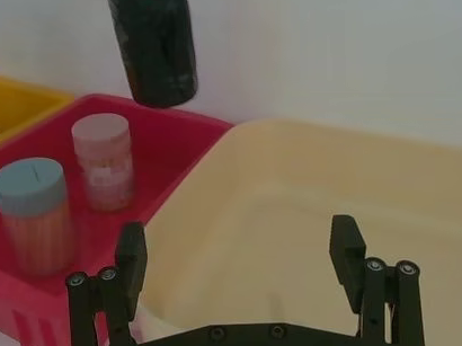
I'm curious how wide the pink jar at (101, 135) is.
Around 4.4 cm
How much does the pink jar at (101, 135) measure along its longest side?
Around 8.9 cm
So how far away from us is the pink jar at (101, 135) in this picture?
Around 37.7 cm
